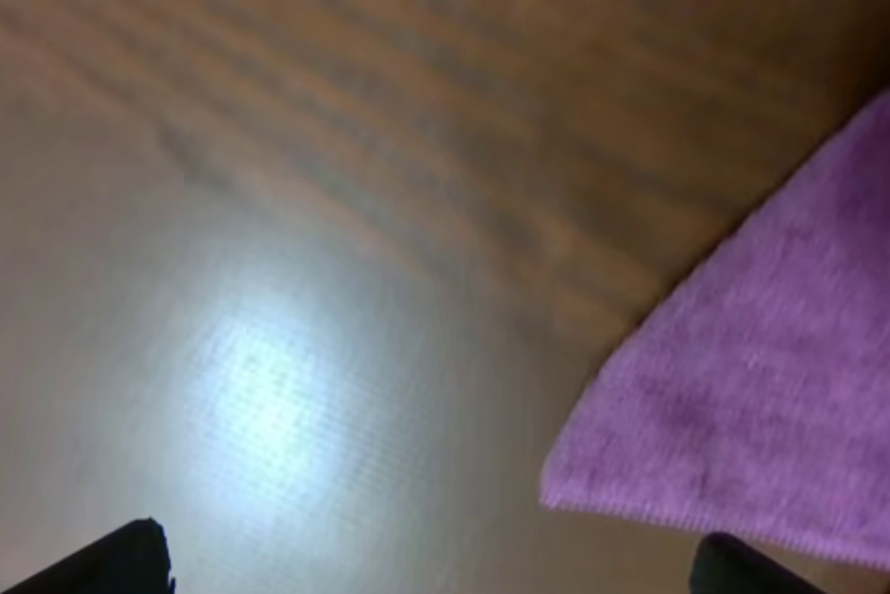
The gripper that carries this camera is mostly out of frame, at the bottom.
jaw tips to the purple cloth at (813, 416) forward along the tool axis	8.7 cm.
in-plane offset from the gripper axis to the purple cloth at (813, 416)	Right by 11.3 cm, down by 2.3 cm.
